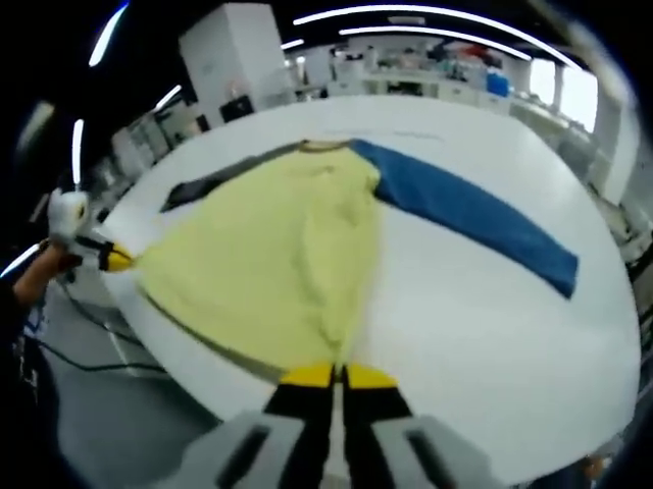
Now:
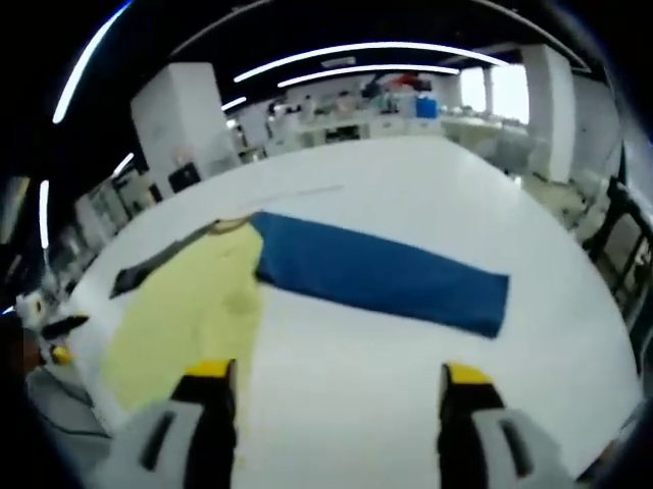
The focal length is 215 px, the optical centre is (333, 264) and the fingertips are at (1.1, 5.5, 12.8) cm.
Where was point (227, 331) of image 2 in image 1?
[344, 240]
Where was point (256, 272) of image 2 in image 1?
[375, 190]
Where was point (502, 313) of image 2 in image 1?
[573, 283]
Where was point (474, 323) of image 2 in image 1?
[555, 282]
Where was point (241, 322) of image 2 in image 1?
[362, 233]
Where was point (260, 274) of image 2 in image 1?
[379, 192]
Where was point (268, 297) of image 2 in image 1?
[387, 216]
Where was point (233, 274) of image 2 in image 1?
[341, 188]
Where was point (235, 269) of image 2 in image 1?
[343, 184]
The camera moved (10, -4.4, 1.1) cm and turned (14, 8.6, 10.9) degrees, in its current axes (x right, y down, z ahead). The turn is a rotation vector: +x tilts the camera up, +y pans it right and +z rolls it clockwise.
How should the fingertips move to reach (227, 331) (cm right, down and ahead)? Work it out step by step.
In image 1: (344, 240)
Lens distortion: too large to triangulate
Depth by eye: about 21.5 cm
Right of the camera: about -12.1 cm
Down from the camera: about 7.6 cm
Offset = (right, down, depth) - fingertips = (-12.1, 7.6, 21.5) - (1.1, 5.5, 12.8) = (-13.2, 2.1, 8.7) cm
Between the fingers? no
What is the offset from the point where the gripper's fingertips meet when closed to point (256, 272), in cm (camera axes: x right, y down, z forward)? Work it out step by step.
In image 1: (375, 190)
Lens distortion: small
Without the rotation = (375, 190) rotated by (-14, -8.6, -10.9) degrees = (332, 242)
Parallax in x = 332 - 256 = 76 px
Pixels from centre = 332 - 333 = -1 px
Depth = (focal length * move right - pixels from centre * move ahead) / parallax = (215 * 10 - (-1) * 1.1) / 76 = (2150 - (-1.1)) / 76 = 2151.1 / 76 = 28.3 cm
Right of the camera: about -10.6 cm
Down from the camera: about 1.0 cm
Offset = (right, down, depth) - fingertips = (-10.6, 1.0, 28.3) - (1.1, 5.5, 12.8) = (-11.7, -4.5, 15.5) cm
Between the fingers? no
